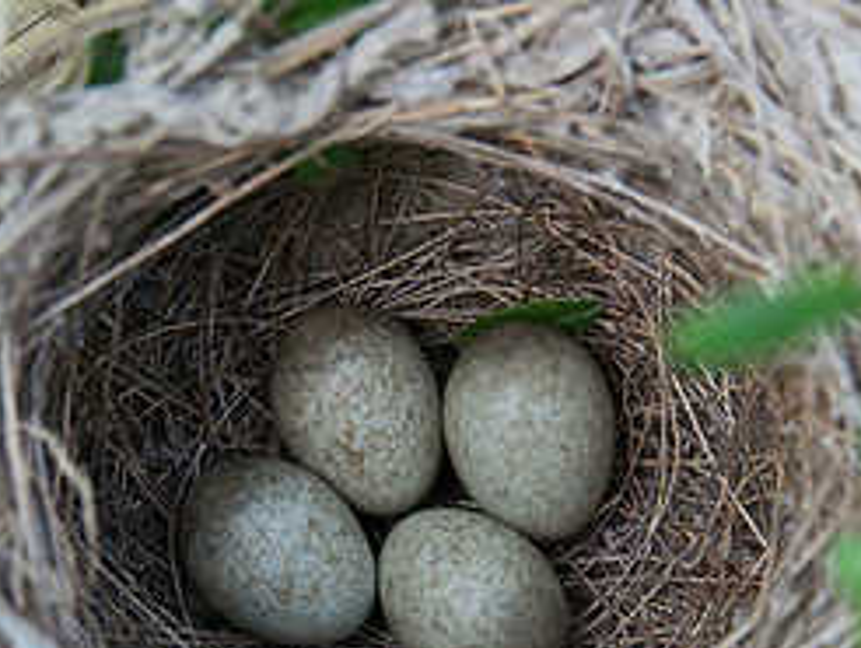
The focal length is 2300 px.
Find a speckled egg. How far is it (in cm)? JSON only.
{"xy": [530, 429], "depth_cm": 24.0}
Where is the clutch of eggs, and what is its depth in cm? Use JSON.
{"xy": [386, 471], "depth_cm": 24.6}
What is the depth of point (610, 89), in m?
0.203
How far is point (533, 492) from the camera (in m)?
0.243
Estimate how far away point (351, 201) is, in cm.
23.8
